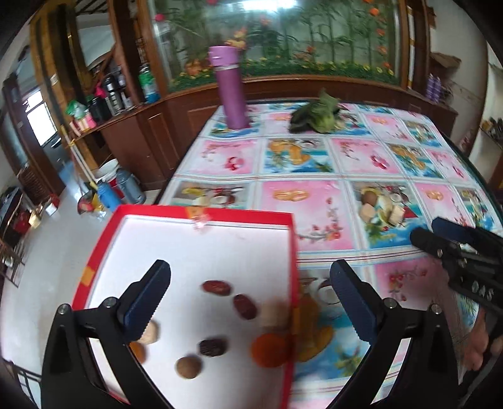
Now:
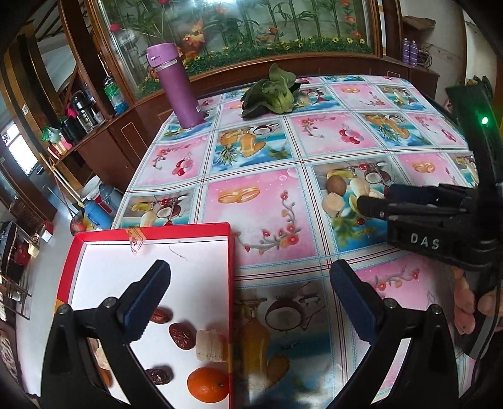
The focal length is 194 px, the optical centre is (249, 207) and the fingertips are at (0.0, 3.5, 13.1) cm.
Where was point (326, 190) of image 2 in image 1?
[361, 202]
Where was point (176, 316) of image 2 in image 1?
[236, 290]
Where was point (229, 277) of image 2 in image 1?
[292, 259]
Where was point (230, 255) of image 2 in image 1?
[293, 241]
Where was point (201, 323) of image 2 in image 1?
[262, 296]
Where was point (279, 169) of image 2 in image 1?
[324, 180]
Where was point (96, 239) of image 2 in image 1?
[144, 213]
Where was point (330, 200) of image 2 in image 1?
[365, 210]
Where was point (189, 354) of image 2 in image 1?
[249, 324]
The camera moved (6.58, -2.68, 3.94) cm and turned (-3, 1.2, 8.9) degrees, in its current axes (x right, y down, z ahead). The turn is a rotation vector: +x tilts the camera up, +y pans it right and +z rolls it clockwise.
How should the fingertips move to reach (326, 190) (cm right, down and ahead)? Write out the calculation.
Match in image 1: (361, 202)
Lens distortion: too large to triangulate
Depth ~ 21.9 cm
Right of the camera ~ 9.3 cm
Down from the camera ~ -2.0 cm
From the fingertips = (right, down, depth) - fingertips = (9.3, -2.0, 21.9) - (0.0, 3.5, 13.1) = (9.3, -5.5, 8.8) cm
Between the fingers? no
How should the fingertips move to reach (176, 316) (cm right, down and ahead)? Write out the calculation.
Match in image 1: (236, 290)
Lens distortion: too large to triangulate
Depth ~ 15.7 cm
Right of the camera ~ -7.1 cm
Down from the camera ~ 10.7 cm
From the fingertips = (right, down, depth) - fingertips = (-7.1, 10.7, 15.7) - (0.0, 3.5, 13.1) = (-7.1, 7.2, 2.6) cm
Between the fingers? no
